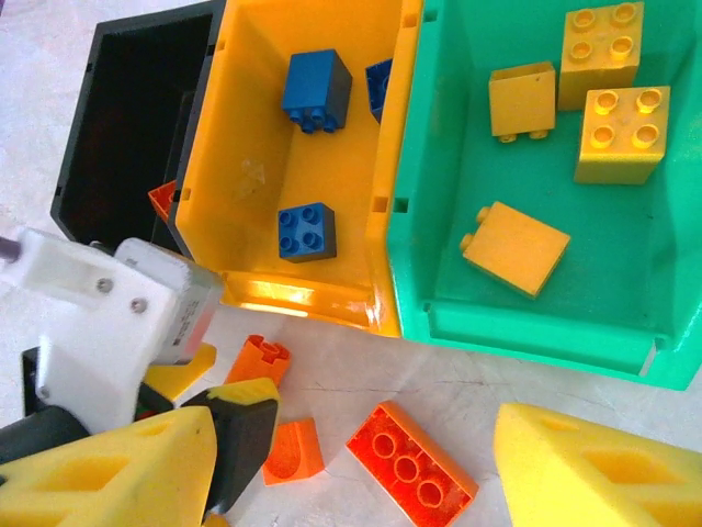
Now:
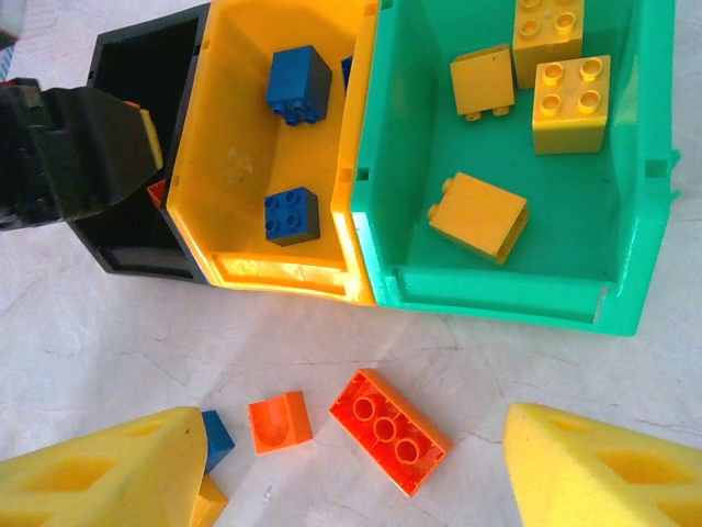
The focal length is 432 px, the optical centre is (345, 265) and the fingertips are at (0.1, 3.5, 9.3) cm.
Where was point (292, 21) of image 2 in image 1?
[314, 22]
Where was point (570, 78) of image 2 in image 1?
[625, 109]
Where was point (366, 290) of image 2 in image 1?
[393, 322]
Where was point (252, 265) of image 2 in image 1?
[266, 286]
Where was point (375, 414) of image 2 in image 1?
[396, 452]
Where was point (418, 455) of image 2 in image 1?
[442, 498]
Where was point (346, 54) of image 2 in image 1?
[371, 61]
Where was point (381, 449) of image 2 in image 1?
[402, 489]
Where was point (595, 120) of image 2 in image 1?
[650, 156]
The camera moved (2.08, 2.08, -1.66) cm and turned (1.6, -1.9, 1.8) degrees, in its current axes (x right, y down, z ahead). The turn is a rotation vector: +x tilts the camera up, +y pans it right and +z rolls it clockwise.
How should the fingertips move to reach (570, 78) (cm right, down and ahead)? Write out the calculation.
In image 1: (625, 109)
Lens distortion: small
Without the rotation = (625, 109) rotated by (-1.6, 1.9, -1.8) degrees = (638, 110)
Parallax in x = 638 - 570 = 68 px
Pixels from centre = 638 - 345 = 293 px
Depth = (focal length × move right - pixels from centre × move ahead) / parallax = (432 × 2.08 - 293 × (-1.66)) / 68 = (898.56 - (-486.38)) / 68 = 1384.94 / 68 = 20.4 cm
Right of the camera ≈ 10.8 cm
Down from the camera ≈ -8.9 cm
Offset = (right, down, depth) - fingertips = (10.8, -8.9, 20.4) - (0.1, 3.5, 9.3) = (10.7, -12.4, 11.1) cm
Would closing now pinch that exact spot? no
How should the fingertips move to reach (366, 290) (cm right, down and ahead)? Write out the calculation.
In image 1: (393, 322)
Lens distortion: small
Without the rotation = (393, 322) rotated by (-1.6, 1.9, -1.8) degrees = (410, 333)
Parallax in x = 410 - 366 = 44 px
Pixels from centre = 410 - 345 = 65 px
Depth = (focal length × move right - pixels from centre × move ahead) / parallax = (432 × 2.08 - 65 × (-1.66)) / 44 = (898.56 - (-107.9)) / 44 = 1006.46 / 44 = 22.9 cm
Right of the camera = (x - centre x) × depth / focal length = (366 - 345) × 22.9 / 432 = 1.1 cm
Down from the camera = (y - centre y) × depth / focal length = (290 - 265) × 22.9 / 432 = 1.3 cm
Offset = (right, down, depth) - fingertips = (1.1, 1.3, 22.9) - (0.1, 3.5, 9.3) = (1.0, -2.2, 13.6) cm
Would closing now pinch that exact spot? no
